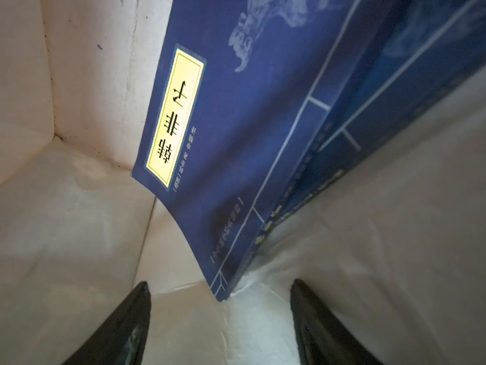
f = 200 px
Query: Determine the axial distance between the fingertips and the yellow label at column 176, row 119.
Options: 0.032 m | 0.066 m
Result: 0.066 m
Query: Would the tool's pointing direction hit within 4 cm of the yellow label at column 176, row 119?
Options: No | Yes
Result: No
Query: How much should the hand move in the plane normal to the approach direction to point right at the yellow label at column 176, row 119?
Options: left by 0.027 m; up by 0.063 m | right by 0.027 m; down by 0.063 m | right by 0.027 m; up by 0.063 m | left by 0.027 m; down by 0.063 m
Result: left by 0.027 m; up by 0.063 m
